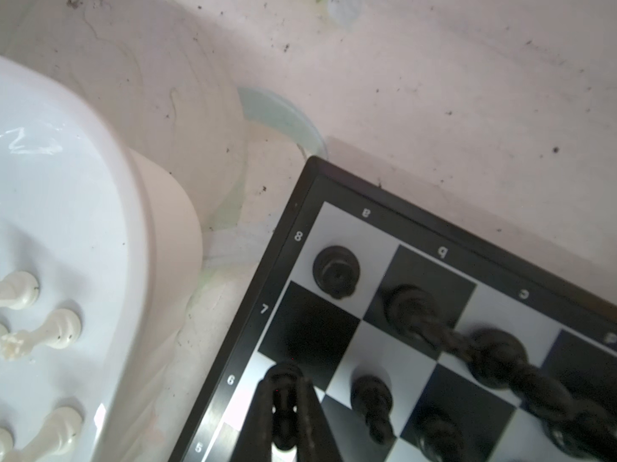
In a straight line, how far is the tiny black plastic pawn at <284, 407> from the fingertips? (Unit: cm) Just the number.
0.9
